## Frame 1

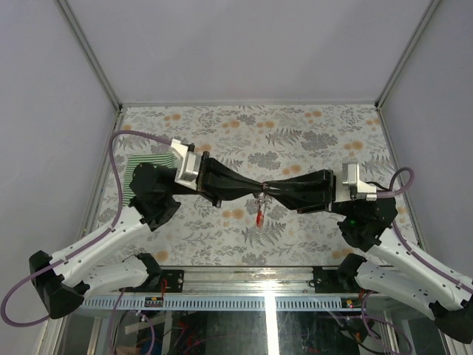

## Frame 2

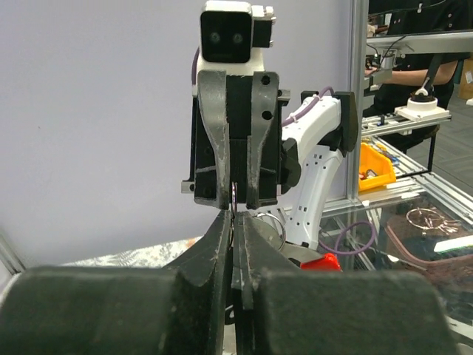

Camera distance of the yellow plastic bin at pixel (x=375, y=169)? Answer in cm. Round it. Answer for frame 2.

94

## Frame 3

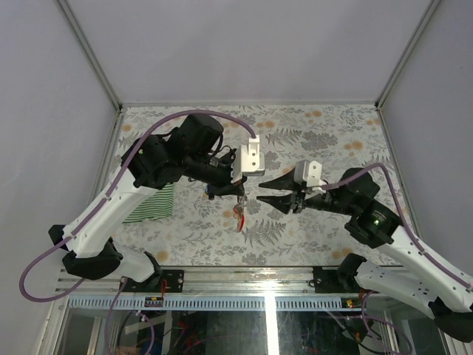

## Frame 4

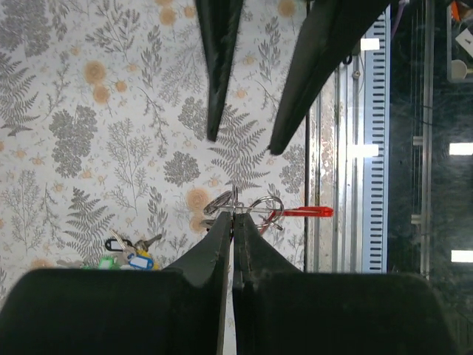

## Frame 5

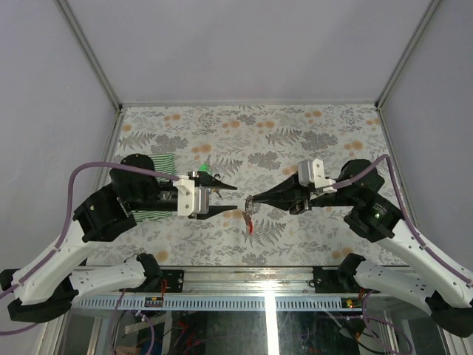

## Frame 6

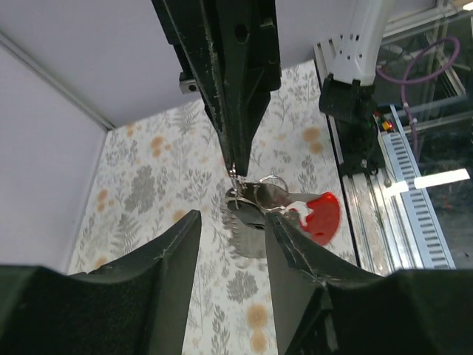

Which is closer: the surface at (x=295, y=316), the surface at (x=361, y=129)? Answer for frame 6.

surface at (x=295, y=316)

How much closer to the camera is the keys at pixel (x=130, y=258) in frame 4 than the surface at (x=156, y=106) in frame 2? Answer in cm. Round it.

20

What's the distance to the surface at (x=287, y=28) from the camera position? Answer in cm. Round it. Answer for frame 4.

48

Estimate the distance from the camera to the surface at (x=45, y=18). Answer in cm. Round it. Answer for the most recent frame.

70

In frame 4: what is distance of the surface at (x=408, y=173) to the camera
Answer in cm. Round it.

46

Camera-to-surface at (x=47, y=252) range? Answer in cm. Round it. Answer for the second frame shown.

85

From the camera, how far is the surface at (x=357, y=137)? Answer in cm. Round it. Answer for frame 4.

47

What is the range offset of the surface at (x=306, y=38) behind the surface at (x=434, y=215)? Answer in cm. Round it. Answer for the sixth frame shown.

29

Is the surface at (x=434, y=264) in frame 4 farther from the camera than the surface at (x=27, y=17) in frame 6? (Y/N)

N.

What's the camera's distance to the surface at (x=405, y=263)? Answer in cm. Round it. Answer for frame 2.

63

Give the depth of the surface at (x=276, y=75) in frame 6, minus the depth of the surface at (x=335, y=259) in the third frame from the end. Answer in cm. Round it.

-27

